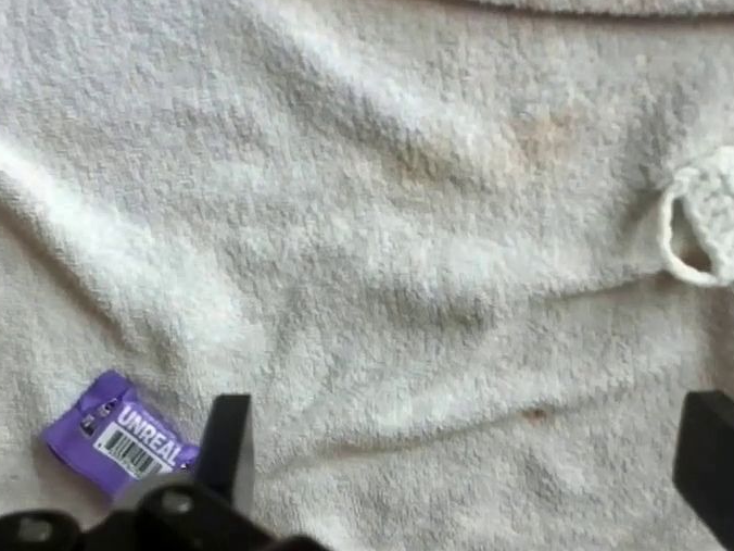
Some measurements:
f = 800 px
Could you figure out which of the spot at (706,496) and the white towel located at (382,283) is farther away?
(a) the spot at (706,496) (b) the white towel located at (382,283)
(b) the white towel located at (382,283)
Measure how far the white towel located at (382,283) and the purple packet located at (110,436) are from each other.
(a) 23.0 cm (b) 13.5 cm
(b) 13.5 cm
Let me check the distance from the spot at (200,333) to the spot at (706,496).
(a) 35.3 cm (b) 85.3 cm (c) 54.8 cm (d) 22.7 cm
(d) 22.7 cm
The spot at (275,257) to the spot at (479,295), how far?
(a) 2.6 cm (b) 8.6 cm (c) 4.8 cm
(b) 8.6 cm
